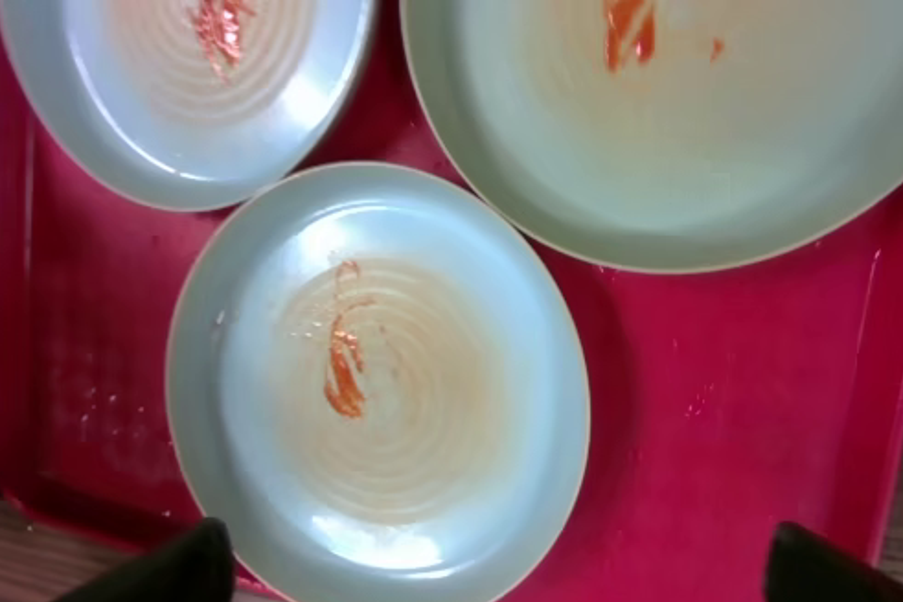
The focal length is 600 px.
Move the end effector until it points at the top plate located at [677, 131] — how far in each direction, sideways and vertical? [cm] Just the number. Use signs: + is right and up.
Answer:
+6.1, +4.8
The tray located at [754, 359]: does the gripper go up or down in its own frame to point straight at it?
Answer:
down
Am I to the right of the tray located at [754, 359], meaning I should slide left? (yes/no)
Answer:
No.
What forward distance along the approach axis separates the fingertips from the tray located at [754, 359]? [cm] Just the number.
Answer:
11.6
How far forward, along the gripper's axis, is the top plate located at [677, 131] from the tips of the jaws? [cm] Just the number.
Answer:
14.2
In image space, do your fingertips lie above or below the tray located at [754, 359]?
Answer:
Below.
